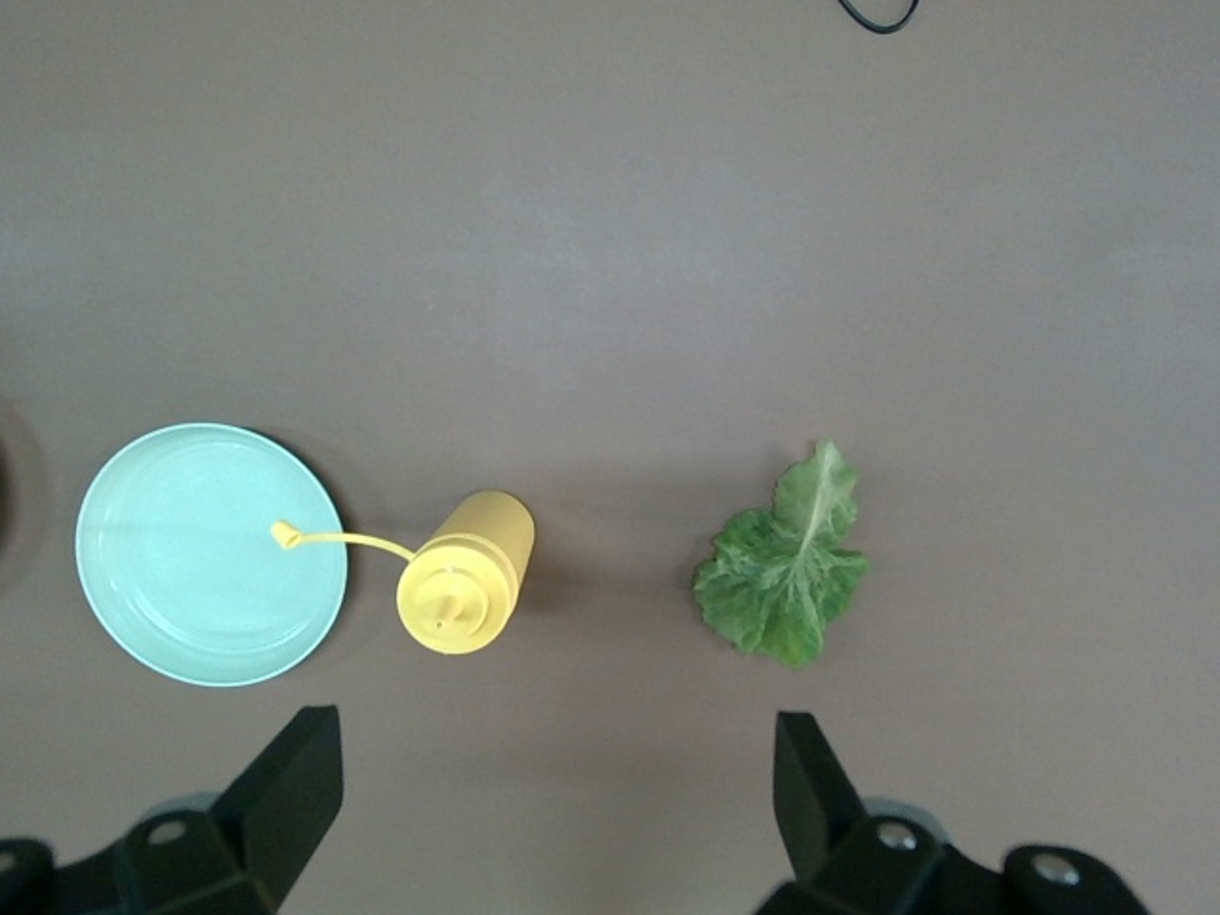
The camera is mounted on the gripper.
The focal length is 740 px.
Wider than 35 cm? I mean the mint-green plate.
No.
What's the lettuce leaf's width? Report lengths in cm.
10.5 cm.
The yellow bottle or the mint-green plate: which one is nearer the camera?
The yellow bottle.
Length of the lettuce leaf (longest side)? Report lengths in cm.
15.0 cm.
